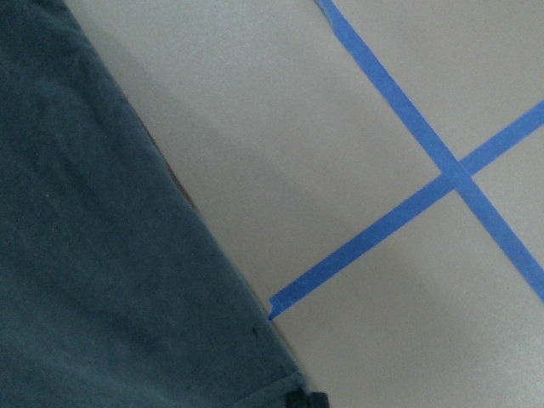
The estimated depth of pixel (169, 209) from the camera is 21.0 cm.
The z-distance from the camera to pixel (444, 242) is 20.7 cm.
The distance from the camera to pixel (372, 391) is 20.7 cm.
